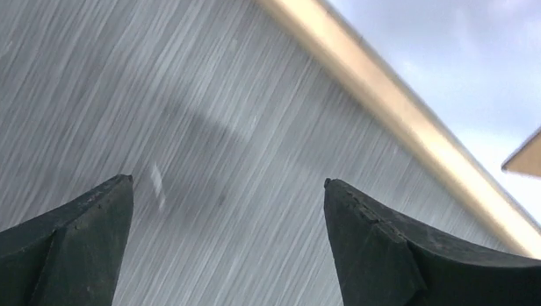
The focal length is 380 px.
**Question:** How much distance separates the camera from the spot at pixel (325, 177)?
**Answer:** ~23.1 centimetres

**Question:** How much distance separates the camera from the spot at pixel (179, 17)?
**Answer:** ~18.0 centimetres

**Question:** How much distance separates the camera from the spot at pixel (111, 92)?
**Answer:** ~17.5 centimetres

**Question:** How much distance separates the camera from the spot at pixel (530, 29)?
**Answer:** ~26.7 centimetres

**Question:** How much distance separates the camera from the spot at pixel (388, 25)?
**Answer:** ~22.6 centimetres

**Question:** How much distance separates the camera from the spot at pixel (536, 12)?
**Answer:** ~26.5 centimetres

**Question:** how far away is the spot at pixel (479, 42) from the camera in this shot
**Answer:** ~25.3 centimetres

